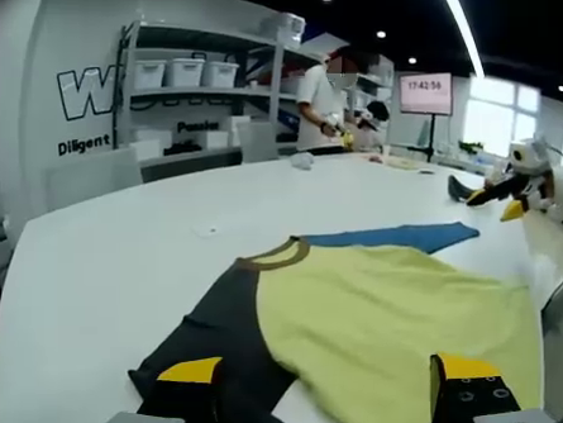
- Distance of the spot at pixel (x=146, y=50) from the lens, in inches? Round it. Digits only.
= 80
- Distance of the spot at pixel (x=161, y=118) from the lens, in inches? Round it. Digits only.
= 96
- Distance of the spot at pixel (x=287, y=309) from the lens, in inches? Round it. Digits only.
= 12
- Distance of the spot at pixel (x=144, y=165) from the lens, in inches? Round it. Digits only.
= 74
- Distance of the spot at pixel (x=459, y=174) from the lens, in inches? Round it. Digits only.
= 58
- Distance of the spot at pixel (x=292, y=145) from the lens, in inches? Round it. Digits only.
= 117
